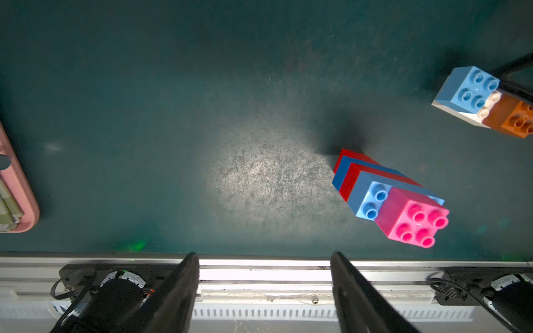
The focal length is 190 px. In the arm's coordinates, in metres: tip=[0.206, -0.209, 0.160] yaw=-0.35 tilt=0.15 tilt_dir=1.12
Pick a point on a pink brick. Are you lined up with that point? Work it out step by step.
Pink brick: at (409, 219)
Where the gripper would land: (262, 165)
Gap right in the image ≈ 0.103 m
Gap up in the image ≈ 0.001 m
Image right, in the arm's axes = (cos(yaw), sin(yaw)) = (cos(-0.35), sin(-0.35)) = (0.939, -0.343)
Image up, in the arm's axes = (-sin(yaw), cos(yaw)) = (0.343, 0.939)
Move = gap right · image right + gap up · image up = 0.103 · (0.939, -0.343) + 0.001 · (0.343, 0.939) = (0.097, -0.034) m
New position = tip + move = (0.206, -0.209) + (0.097, -0.034) = (0.303, -0.243) m
Length of the move = √(0.097² + (-0.034)²) = 0.103 m
Lined up (within 0.02 m)? 0.103 ≥ 0.02, so no
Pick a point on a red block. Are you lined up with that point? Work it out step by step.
Red block: at (356, 168)
Where the gripper would land: (262, 165)
Gap right in the image ≈ 0.084 m
Gap up in the image ≈ 0.020 m
Image right, in the arm's axes = (cos(yaw), sin(yaw)) = (cos(-0.35), sin(-0.35)) = (0.939, -0.343)
Image up, in the arm's axes = (-sin(yaw), cos(yaw)) = (0.343, 0.939)
Move = gap right · image right + gap up · image up = 0.084 · (0.939, -0.343) + 0.020 · (0.343, 0.939) = (0.086, -0.010) m
New position = tip + move = (0.206, -0.209) + (0.086, -0.010) = (0.292, -0.219) m
Length of the move = √(0.086² + (-0.010)²) = 0.087 m
Lined up (within 0.02 m)? 0.087 ≥ 0.02, so no
